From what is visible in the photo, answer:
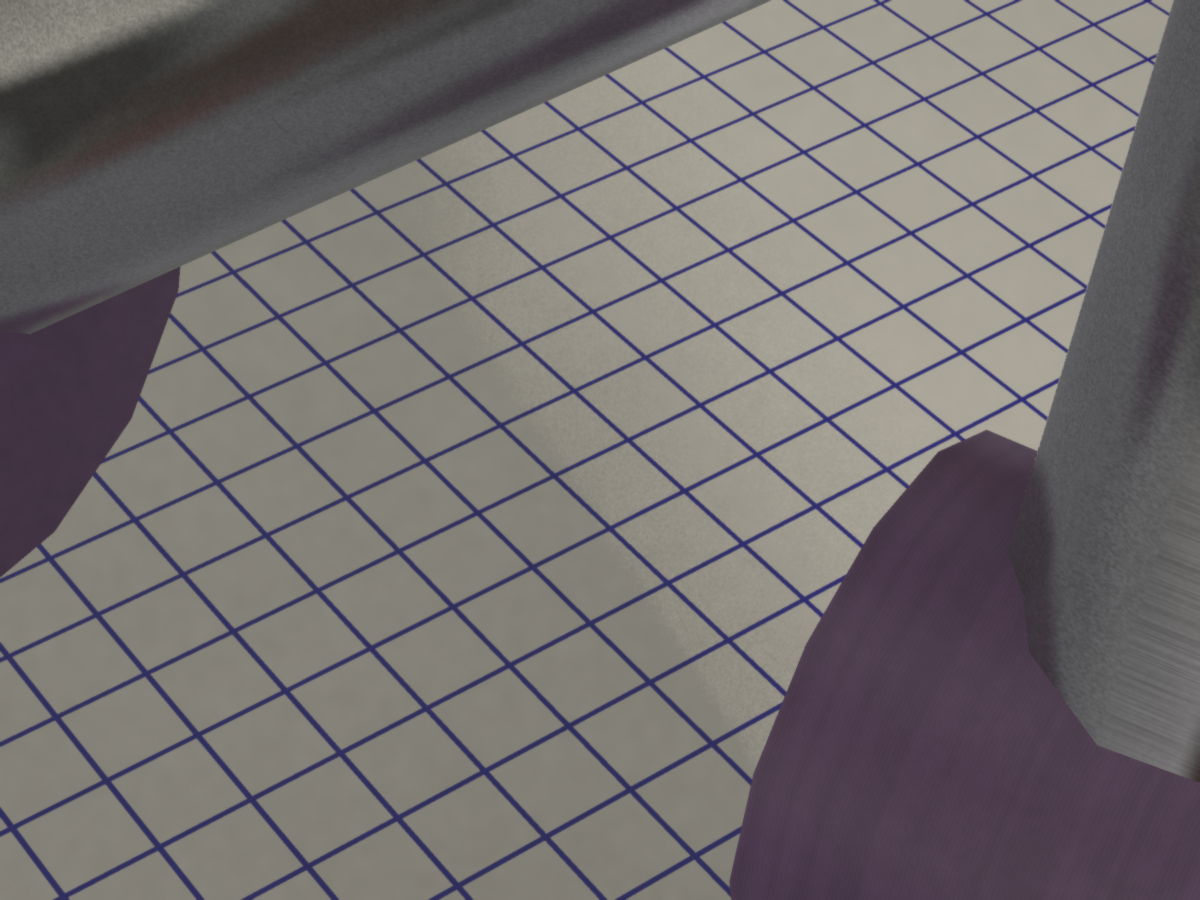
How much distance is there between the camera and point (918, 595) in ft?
1.24

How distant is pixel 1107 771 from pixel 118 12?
16.1 centimetres

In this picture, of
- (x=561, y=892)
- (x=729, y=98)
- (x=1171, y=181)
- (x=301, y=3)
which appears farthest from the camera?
(x=729, y=98)

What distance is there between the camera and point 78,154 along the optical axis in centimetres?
32.8

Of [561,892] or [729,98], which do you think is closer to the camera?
[561,892]

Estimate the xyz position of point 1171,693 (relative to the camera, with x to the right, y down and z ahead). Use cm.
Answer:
(7.5, 3.2, 35.6)

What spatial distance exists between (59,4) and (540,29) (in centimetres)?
5.7

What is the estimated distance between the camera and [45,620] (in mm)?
684

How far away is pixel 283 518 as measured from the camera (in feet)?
2.34

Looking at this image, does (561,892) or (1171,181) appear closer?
(1171,181)

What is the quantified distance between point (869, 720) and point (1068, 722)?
0.090 feet

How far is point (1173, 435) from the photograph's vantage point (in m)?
0.35

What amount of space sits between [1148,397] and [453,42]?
3.95 inches

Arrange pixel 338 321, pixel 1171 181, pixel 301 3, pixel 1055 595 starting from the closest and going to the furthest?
pixel 301 3
pixel 1171 181
pixel 1055 595
pixel 338 321

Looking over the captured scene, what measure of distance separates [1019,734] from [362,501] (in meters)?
0.37

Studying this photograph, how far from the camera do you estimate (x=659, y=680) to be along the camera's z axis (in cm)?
67.3

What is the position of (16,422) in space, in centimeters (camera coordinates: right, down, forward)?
(-7.9, -0.4, 36.7)

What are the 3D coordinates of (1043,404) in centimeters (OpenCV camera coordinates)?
(12.3, -1.3, 75.4)

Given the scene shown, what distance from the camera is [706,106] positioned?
856mm

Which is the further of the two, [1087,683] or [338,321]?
[338,321]

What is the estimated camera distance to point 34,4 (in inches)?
12.64

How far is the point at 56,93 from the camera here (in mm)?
324
